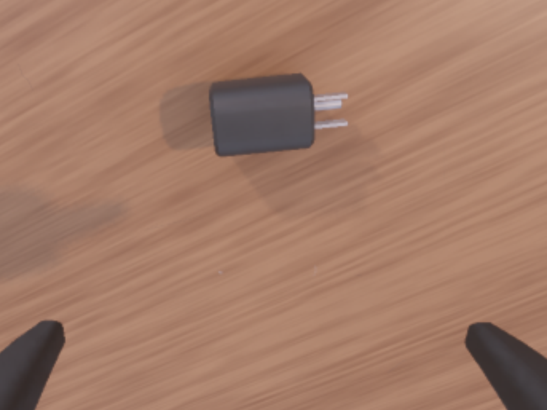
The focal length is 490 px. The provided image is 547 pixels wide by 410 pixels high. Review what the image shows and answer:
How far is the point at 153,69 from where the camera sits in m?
0.24

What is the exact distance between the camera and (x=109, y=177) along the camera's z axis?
0.26m

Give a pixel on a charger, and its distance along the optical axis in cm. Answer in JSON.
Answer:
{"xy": [268, 114], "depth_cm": 21.8}

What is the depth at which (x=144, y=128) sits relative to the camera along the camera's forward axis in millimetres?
251

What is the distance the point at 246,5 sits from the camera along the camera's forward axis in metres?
0.23

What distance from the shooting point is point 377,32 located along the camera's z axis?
246mm
